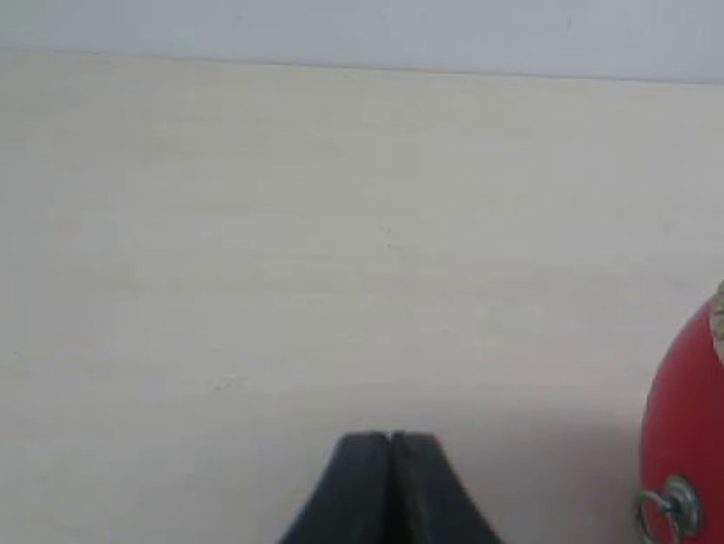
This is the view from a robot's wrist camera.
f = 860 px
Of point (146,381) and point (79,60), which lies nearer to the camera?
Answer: Going with point (146,381).
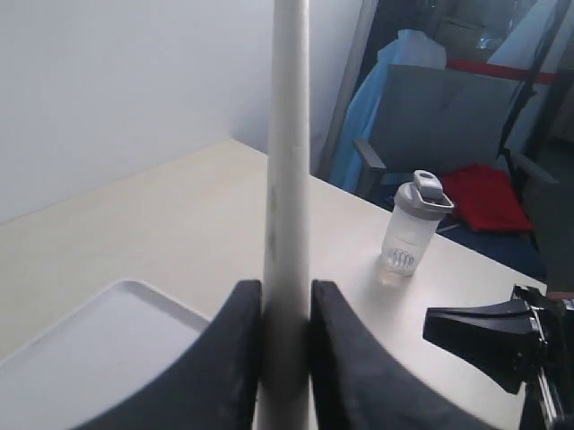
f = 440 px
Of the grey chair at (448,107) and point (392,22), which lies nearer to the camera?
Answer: Going with the grey chair at (448,107).
